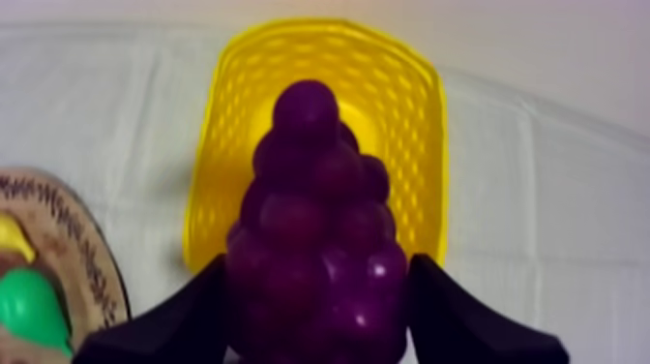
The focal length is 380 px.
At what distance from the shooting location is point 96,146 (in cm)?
32.0

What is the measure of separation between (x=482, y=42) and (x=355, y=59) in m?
0.154

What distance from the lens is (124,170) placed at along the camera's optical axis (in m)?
0.321

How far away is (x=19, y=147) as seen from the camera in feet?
0.981

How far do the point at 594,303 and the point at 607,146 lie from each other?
0.760 feet

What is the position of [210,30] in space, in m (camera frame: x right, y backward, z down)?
(-0.136, -0.370, -0.167)

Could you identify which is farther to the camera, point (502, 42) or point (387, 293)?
point (502, 42)

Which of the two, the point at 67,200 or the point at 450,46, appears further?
the point at 450,46

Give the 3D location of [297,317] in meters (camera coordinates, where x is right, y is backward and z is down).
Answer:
(-0.010, -0.098, 0.036)

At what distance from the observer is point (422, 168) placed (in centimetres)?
30.4

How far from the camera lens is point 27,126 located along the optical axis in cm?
30.6

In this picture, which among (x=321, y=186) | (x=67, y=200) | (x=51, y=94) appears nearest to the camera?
(x=321, y=186)

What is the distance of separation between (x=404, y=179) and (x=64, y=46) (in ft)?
1.325

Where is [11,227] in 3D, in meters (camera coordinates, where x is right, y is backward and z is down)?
(-0.316, -0.266, 0.042)

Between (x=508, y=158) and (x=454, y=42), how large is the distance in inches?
5.86

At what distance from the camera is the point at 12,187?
282 millimetres

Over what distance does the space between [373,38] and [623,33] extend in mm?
281

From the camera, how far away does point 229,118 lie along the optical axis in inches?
11.47

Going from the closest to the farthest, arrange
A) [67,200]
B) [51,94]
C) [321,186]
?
[321,186]
[67,200]
[51,94]

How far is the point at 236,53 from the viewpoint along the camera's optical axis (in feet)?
0.868

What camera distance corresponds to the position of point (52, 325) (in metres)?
0.239

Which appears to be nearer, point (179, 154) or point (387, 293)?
point (387, 293)

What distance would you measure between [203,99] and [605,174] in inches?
21.01
